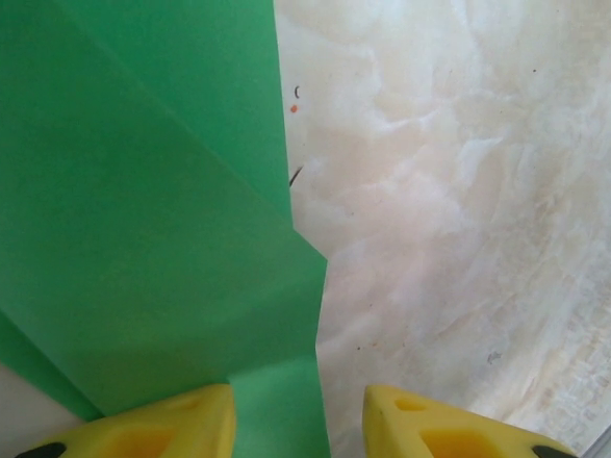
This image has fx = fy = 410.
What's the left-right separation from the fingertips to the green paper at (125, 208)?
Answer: Left: 2.6 centimetres
